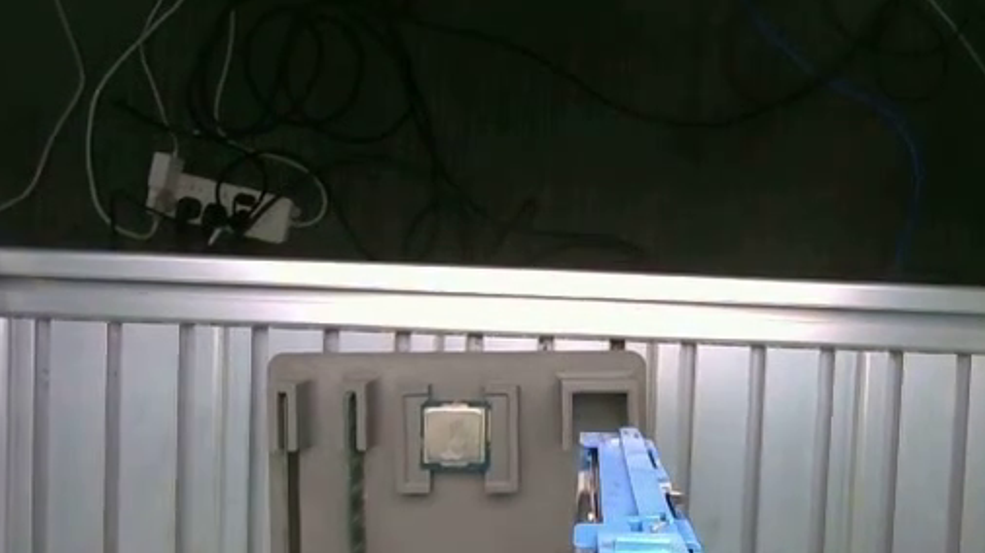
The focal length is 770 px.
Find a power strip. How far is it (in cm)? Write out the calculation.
Location: (176, 187)
Endpoints: (149, 178), (288, 229)
Span in pixels = sqrt((288 - 149)**2 + (229 - 178)**2) = 148 px
Physical span ~ 22.8 cm
Depth = focal length * physical span / span in pixels = 770 * 22.8 / 148 = 118.6 cm
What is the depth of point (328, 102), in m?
1.21
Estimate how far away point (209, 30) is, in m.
1.20
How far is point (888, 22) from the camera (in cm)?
122.6
